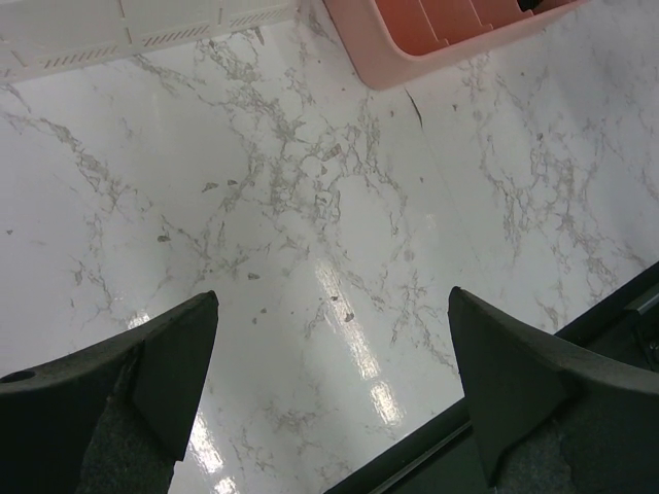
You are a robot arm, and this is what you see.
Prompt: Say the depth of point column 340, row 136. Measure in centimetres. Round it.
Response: 42 cm.

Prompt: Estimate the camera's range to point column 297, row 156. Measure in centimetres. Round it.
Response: 40 cm.

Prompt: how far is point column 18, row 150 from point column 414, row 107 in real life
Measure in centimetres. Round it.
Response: 38 cm.

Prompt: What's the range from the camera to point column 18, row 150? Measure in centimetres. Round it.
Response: 32 cm.

